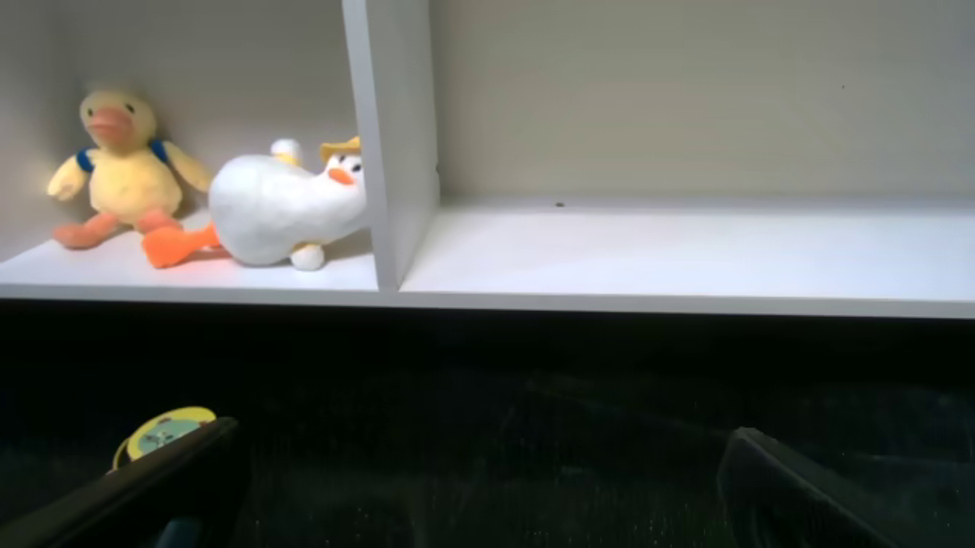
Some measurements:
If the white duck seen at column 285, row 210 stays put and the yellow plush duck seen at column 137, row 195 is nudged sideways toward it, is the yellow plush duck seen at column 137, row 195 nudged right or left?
right

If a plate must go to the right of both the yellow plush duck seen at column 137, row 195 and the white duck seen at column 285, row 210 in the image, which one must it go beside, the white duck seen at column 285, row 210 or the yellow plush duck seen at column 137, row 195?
the white duck

